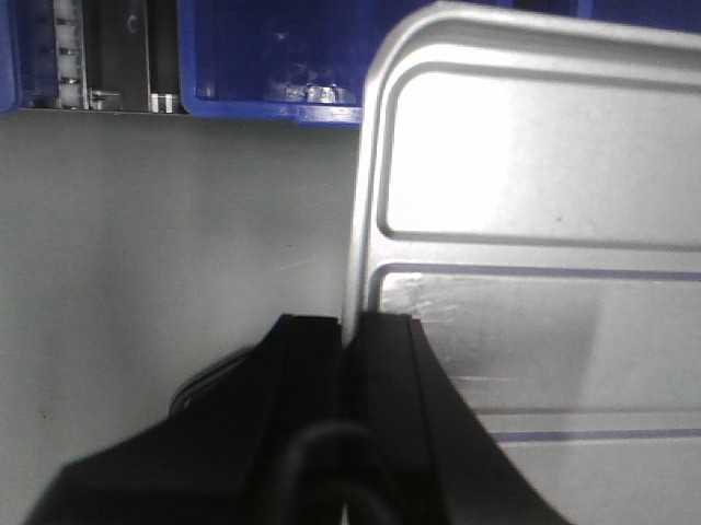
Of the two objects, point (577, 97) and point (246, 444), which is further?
point (577, 97)

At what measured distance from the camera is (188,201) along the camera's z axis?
0.925m

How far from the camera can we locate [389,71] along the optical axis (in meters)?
0.120

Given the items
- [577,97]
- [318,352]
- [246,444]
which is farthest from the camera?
[577,97]

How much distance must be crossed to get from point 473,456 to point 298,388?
0.099 ft

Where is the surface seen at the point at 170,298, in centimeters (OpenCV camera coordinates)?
(-29.2, 10.5, 93.3)

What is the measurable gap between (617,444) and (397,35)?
0.127 meters

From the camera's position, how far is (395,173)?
13.1 centimetres

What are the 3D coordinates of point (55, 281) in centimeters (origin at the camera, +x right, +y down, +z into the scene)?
(-48.0, 7.5, 91.4)

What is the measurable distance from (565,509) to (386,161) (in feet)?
0.375

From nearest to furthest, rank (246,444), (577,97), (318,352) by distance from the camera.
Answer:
(246,444)
(318,352)
(577,97)

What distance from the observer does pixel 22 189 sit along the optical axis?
0.898 meters

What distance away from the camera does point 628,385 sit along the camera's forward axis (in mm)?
151

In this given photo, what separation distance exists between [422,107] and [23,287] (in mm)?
962

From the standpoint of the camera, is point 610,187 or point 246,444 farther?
point 610,187

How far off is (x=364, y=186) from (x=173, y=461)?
2.92 inches

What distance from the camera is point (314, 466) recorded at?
74 millimetres

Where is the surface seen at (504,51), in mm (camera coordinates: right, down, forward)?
(39, -44, 128)

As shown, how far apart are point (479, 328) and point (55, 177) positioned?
0.925m

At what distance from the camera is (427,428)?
7.6 centimetres

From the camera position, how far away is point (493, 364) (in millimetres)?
143

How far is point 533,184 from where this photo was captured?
13.7cm
